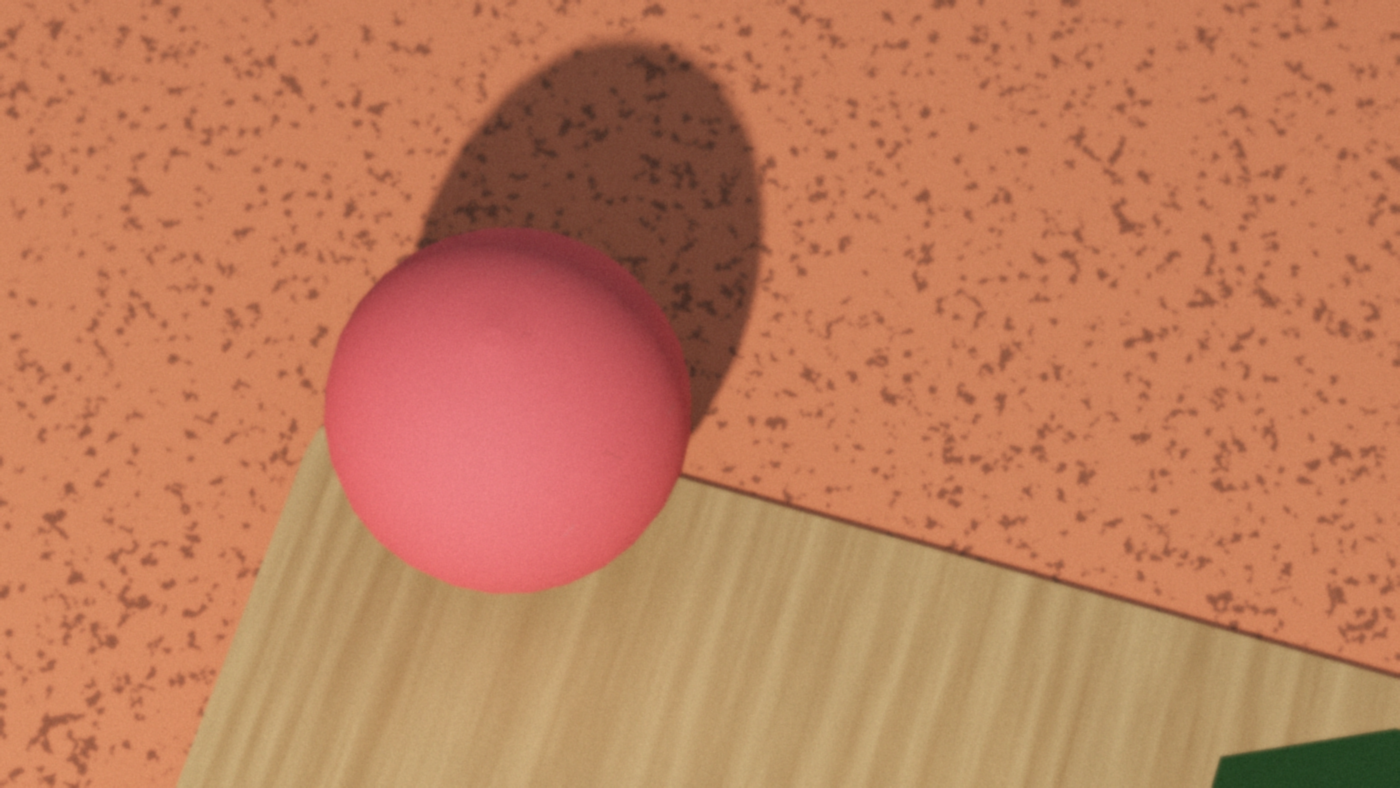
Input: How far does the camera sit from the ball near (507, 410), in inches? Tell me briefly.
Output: Close to 14.7 inches.
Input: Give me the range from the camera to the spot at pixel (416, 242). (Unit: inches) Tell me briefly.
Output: 17.5 inches from the camera.
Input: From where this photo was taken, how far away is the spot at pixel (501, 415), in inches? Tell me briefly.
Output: Depth: 14.7 inches.
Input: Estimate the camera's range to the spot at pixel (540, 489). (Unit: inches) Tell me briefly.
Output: 14.8 inches from the camera.
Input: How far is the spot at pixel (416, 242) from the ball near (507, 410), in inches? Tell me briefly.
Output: Around 3.2 inches.
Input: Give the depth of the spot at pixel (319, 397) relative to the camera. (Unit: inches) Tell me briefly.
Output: Estimated at 17.1 inches.
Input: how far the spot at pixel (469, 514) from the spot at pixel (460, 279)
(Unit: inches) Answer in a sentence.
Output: I'd say 1.4 inches.
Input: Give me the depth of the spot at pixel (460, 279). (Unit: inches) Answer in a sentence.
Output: Its depth is about 15.0 inches.
